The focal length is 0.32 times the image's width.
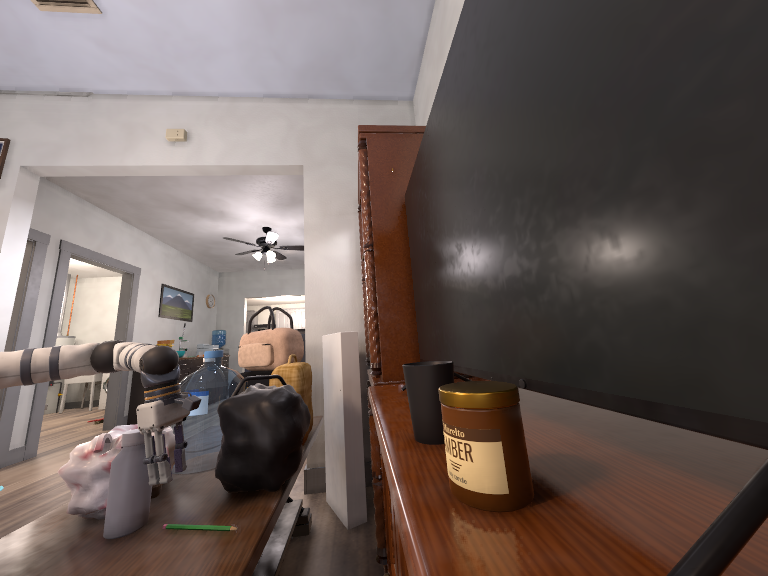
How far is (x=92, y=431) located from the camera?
3499 mm

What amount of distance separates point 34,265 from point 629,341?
4.412m

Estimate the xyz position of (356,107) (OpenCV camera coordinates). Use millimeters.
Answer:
(-218, -1432, 2184)

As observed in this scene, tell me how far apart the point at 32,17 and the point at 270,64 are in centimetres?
124.2

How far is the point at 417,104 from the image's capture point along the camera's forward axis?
6.931 ft

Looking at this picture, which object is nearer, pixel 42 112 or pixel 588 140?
pixel 588 140

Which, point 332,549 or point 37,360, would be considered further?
point 332,549

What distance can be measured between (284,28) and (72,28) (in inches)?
47.82

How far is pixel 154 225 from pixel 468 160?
494.2cm

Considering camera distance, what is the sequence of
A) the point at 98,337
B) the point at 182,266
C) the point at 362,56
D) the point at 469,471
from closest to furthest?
the point at 469,471, the point at 362,56, the point at 182,266, the point at 98,337

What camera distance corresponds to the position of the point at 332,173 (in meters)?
2.043

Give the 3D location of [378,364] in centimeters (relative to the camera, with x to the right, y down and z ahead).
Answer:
(-2.2, 30.9, 111.2)

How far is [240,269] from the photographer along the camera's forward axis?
248.46 inches

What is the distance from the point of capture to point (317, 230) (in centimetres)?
193.8

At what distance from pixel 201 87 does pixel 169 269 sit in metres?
3.746

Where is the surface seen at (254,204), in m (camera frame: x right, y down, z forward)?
(-1.706, -1.100, 3.627)

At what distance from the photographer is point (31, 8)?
1.506 metres

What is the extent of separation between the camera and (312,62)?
6.210ft

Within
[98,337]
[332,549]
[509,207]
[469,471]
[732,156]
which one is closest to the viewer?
[732,156]

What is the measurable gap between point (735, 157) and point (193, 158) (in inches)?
99.80

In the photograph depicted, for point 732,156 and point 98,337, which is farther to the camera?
point 98,337

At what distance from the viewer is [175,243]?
4.659m

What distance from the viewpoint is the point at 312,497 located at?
154.8 centimetres
